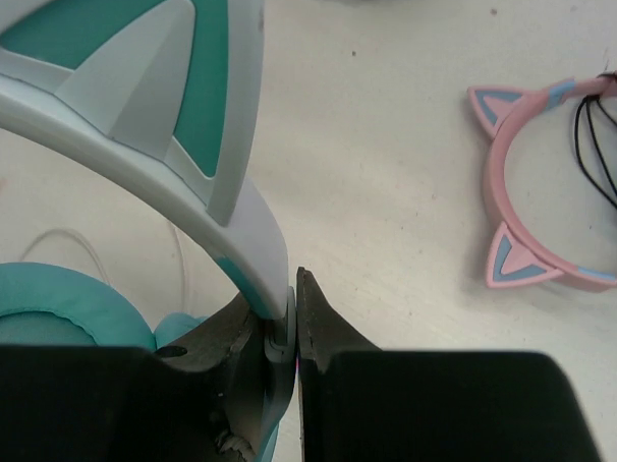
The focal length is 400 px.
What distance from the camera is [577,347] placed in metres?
0.299

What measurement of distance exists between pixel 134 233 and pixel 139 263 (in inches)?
1.02

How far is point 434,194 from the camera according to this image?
33.2 cm

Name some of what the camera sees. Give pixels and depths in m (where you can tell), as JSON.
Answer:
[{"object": "teal cups", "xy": [47, 310], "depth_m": 0.144}, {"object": "headphones", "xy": [215, 127], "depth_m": 0.067}, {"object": "table", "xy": [383, 137], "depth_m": 0.346}, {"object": "white band", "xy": [235, 224]}]

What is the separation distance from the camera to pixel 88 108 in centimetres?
6.2

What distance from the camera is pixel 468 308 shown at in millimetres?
308

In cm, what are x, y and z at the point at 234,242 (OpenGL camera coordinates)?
(-1.5, -0.2, -8.2)

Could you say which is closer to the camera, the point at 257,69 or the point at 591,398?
the point at 257,69

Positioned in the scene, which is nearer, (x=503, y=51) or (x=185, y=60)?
(x=185, y=60)

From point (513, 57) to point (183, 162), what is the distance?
38.9cm

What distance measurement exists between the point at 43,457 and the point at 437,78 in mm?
390

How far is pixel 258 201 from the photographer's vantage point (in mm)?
94

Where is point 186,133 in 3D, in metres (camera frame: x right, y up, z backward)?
(-0.021, 0.017, -0.068)

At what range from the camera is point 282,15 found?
1.251 feet

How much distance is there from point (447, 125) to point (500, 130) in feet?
0.150

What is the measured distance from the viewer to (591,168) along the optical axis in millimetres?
334

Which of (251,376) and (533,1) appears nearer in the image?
(251,376)

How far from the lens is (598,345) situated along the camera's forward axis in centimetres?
29.9
